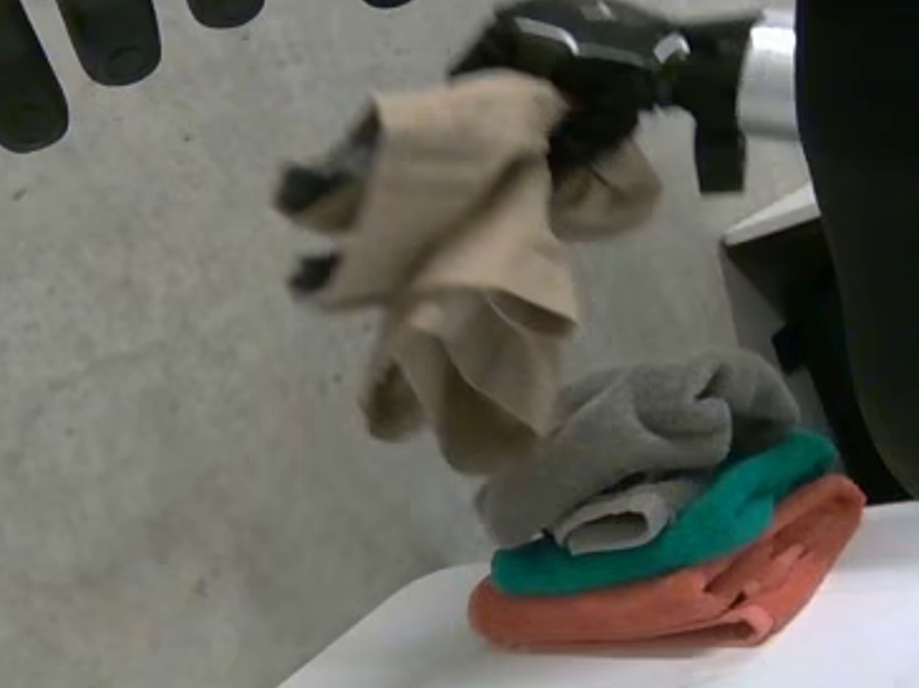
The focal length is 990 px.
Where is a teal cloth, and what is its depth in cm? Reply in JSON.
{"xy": [731, 512], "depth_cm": 57.6}
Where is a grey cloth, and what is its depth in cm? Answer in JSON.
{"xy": [620, 520], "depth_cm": 58.7}
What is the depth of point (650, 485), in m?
0.583
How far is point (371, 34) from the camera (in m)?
1.113
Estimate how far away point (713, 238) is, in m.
1.667
